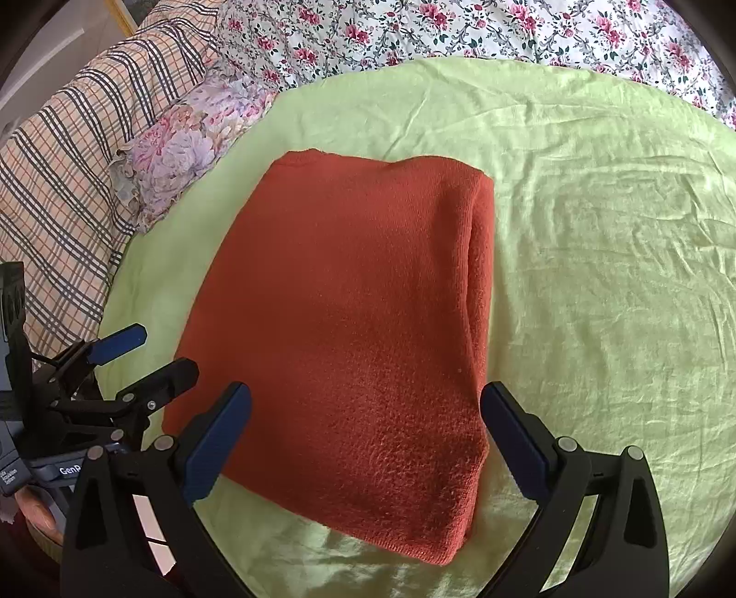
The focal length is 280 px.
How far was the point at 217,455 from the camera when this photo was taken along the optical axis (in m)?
0.073

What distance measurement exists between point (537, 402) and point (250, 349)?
173 mm

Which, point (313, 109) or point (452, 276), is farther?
point (313, 109)

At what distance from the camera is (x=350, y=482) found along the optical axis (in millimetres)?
117

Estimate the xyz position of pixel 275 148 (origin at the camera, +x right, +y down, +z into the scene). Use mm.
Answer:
(-149, -257, 403)

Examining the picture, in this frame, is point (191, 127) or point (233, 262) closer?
point (233, 262)

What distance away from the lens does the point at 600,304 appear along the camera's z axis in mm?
128

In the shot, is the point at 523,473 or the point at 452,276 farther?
the point at 452,276

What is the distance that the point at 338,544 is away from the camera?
0.118 metres

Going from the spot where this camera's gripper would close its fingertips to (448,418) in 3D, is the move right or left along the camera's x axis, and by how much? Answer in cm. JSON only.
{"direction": "right", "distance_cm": 3.5}

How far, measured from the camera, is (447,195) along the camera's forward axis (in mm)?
182

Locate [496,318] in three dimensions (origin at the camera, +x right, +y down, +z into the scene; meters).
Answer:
(0.083, 0.010, 0.163)

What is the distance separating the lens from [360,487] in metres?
0.114

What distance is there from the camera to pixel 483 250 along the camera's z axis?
6.00 inches

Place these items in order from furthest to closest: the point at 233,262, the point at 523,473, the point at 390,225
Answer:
the point at 233,262
the point at 390,225
the point at 523,473

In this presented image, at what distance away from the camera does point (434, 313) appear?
14.2 cm

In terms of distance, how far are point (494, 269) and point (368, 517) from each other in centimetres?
17.2

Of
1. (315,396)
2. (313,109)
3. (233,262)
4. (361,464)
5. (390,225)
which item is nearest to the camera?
(361,464)

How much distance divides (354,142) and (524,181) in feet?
0.720

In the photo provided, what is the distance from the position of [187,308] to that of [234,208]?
165 mm

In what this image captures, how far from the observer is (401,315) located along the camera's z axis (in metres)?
0.149

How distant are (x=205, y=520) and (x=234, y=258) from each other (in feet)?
0.719

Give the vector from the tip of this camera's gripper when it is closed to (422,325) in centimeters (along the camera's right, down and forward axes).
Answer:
(2.8, -2.5, 1.3)

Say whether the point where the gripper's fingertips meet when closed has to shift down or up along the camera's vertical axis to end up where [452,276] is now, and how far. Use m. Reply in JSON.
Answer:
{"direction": "up", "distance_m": 0.050}

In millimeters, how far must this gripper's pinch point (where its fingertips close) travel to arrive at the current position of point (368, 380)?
6

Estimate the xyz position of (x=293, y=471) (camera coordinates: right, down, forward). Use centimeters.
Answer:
(-3.8, 9.1, 12.8)

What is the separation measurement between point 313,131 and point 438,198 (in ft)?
1.006
